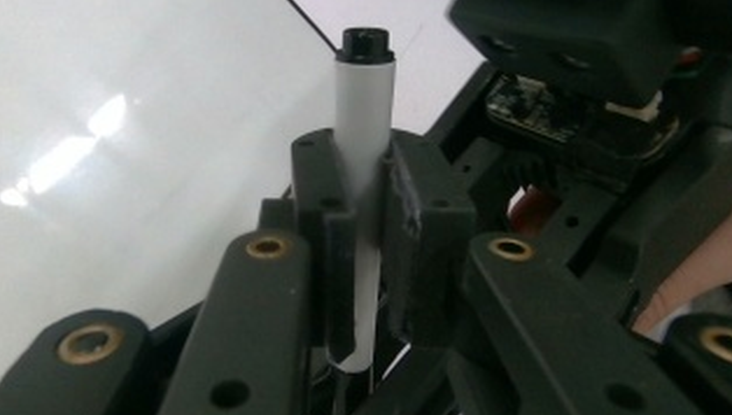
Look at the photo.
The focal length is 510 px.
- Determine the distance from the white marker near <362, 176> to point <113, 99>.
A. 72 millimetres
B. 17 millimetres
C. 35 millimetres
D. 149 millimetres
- D.
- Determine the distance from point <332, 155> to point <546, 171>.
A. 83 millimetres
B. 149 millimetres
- A.
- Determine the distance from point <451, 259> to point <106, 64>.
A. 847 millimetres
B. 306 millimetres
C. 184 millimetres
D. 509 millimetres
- C.
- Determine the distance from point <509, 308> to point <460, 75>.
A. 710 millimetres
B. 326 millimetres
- B.
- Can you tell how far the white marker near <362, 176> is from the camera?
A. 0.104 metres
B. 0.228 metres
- A.
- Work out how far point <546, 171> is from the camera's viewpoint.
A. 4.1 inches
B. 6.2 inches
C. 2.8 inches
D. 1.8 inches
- B.
